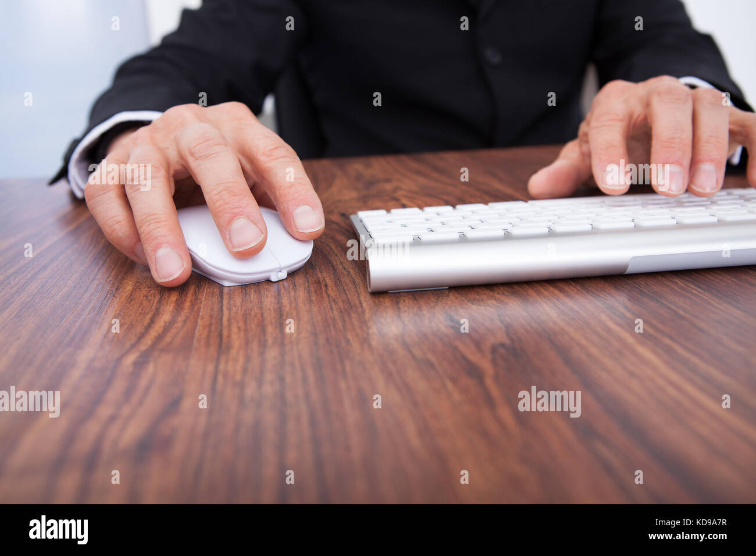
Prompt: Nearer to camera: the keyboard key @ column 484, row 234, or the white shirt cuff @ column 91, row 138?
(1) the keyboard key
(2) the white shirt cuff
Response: 1

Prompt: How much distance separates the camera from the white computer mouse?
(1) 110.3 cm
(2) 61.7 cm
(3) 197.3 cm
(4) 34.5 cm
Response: 4

